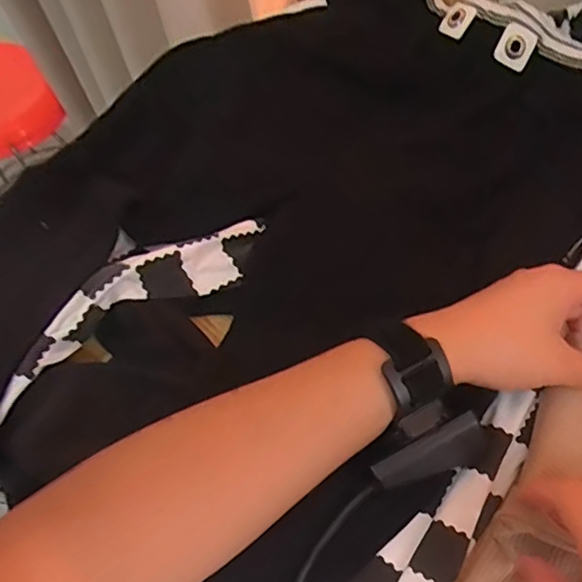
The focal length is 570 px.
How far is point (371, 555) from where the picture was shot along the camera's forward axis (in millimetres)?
310

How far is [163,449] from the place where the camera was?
0.954 ft

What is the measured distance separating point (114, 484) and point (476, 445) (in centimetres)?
19.9

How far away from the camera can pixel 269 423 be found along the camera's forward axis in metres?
0.295

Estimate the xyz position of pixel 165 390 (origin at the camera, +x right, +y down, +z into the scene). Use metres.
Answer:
(-0.079, 0.068, 0.381)

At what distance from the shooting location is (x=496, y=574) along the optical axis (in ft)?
0.953

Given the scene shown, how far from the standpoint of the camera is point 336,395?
296 mm

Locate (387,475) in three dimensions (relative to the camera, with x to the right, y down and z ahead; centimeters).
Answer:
(5.5, 10.6, 30.7)

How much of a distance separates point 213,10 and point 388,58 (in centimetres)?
40.5

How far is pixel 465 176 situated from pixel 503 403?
19.6 centimetres

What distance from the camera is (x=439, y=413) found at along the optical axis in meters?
0.314

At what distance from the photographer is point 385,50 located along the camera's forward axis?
55.1cm

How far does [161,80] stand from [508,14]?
0.929 ft

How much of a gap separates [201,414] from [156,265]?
5.16 inches

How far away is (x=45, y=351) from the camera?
0.380 meters

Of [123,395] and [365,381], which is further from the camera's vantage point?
[123,395]

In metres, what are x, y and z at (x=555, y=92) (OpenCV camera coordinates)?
(0.218, -0.155, 0.486)

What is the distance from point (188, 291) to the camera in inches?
16.21

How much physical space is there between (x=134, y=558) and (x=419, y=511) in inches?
6.40
